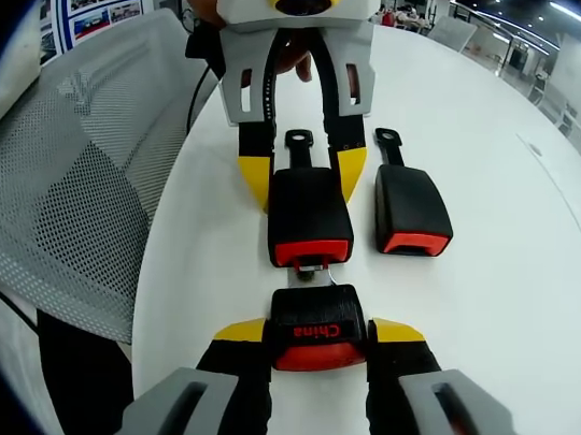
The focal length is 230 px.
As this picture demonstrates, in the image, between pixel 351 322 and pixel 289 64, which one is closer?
pixel 351 322

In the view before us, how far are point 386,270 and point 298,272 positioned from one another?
0.063 m

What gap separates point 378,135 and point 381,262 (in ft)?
0.464

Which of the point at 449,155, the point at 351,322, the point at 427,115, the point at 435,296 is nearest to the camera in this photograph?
the point at 351,322

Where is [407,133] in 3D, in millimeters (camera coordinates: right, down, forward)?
(142, -106, 242)

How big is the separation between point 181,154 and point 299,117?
150 millimetres

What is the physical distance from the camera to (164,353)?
11.5cm

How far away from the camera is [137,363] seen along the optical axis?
0.108 metres

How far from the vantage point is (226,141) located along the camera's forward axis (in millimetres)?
244

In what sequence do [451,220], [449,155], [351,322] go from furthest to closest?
[449,155]
[451,220]
[351,322]

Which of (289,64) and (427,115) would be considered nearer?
(289,64)

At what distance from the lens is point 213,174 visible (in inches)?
8.30

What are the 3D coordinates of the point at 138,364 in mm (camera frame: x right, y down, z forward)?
(-110, 100, 108)

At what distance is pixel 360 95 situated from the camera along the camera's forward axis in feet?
0.423

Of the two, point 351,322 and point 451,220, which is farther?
point 451,220

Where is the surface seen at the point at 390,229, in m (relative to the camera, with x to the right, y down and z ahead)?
(0.062, 0.007, 0.134)

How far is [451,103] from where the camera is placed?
309 millimetres

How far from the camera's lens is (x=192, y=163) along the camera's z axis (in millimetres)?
224

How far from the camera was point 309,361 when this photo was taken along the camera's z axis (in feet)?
0.315

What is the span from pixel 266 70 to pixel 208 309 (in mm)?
153

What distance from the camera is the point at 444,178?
20.4 centimetres

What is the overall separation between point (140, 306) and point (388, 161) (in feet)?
0.794

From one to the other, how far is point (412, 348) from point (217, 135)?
0.272m
